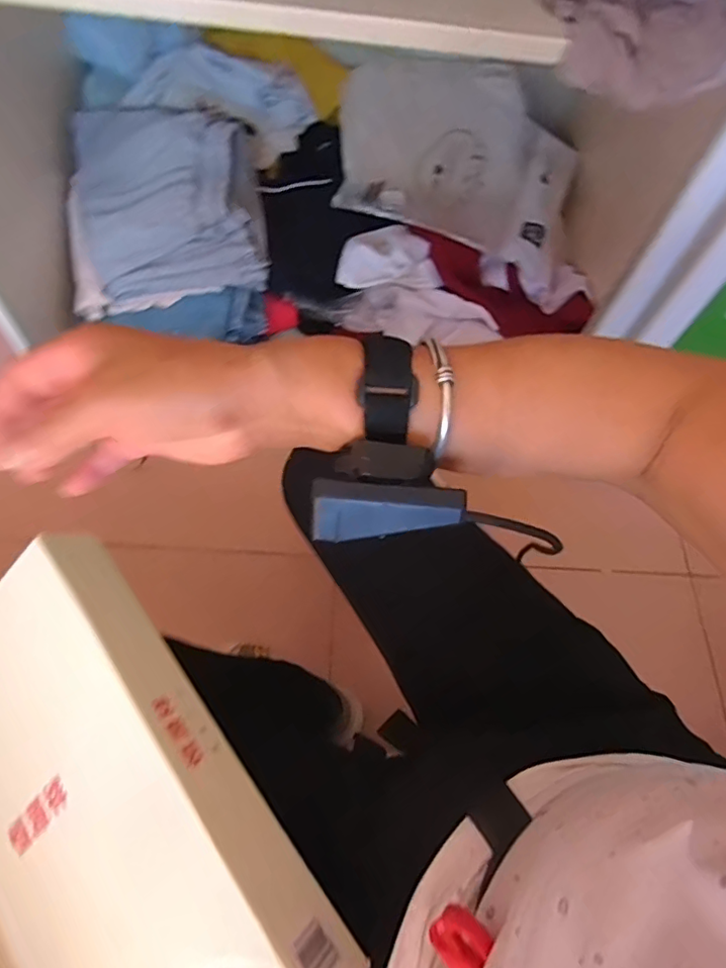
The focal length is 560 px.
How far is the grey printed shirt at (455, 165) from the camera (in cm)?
89.6
